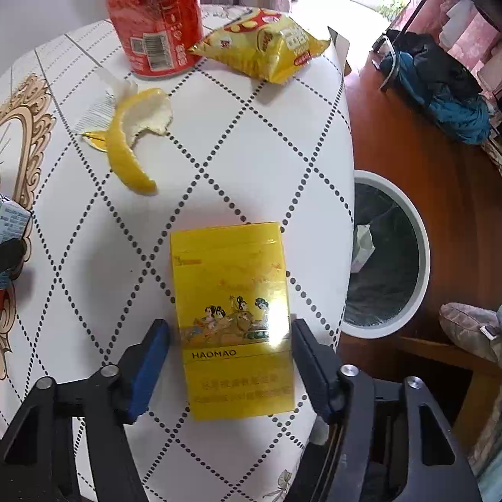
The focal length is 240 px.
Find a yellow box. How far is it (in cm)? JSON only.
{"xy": [230, 309], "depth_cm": 10.9}
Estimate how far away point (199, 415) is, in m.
0.106
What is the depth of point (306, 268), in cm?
13.0
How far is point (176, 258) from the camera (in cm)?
11.2
